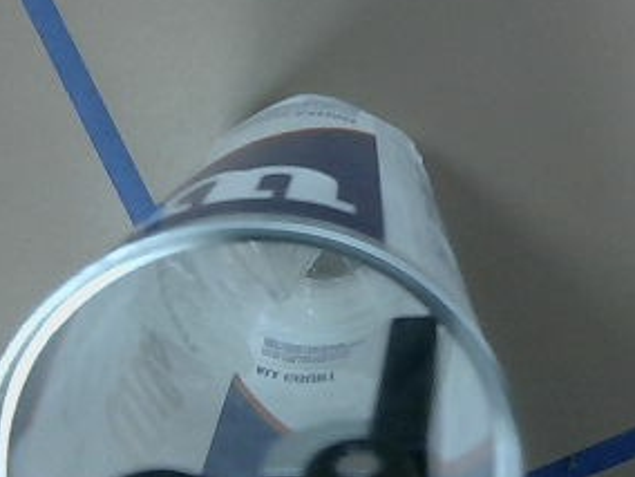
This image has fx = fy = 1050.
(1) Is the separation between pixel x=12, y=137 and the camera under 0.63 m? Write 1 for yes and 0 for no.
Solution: 1
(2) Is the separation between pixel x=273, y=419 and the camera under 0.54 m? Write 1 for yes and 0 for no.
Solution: 1
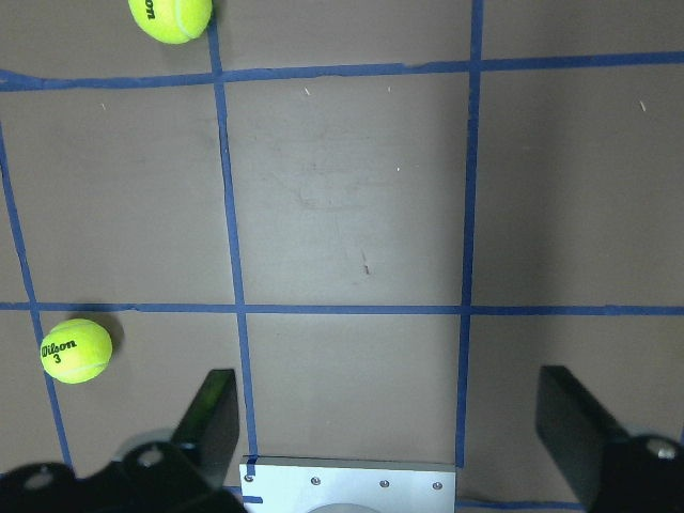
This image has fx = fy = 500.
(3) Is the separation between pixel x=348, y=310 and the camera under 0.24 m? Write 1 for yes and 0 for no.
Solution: 0
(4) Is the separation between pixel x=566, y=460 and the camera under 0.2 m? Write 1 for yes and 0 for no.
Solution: 1
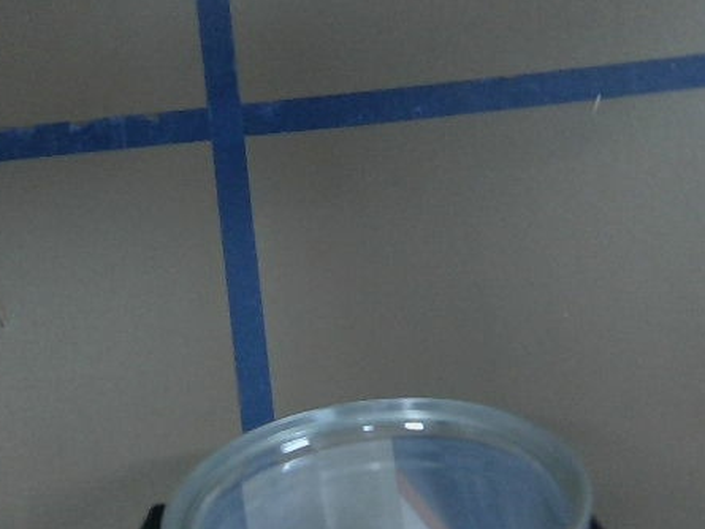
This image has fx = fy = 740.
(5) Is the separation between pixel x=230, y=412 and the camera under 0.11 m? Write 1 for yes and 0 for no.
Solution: 0
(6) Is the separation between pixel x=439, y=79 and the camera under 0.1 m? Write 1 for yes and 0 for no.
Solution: 0
